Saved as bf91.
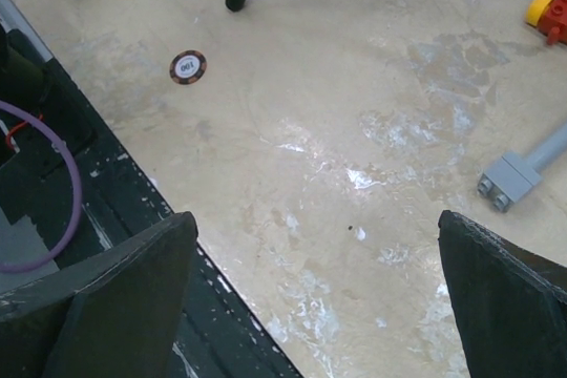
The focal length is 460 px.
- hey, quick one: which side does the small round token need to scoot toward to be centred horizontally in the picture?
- right
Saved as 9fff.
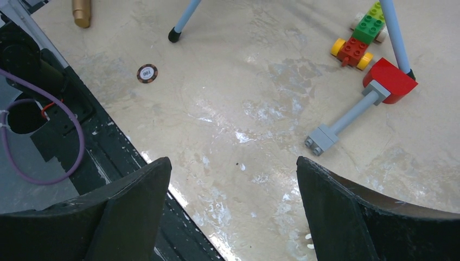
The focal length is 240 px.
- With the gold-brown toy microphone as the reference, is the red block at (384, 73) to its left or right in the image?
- right
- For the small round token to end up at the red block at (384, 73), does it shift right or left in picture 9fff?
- right
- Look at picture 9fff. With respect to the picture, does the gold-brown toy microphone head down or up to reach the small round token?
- down
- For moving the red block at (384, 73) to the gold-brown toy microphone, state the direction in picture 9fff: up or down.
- up
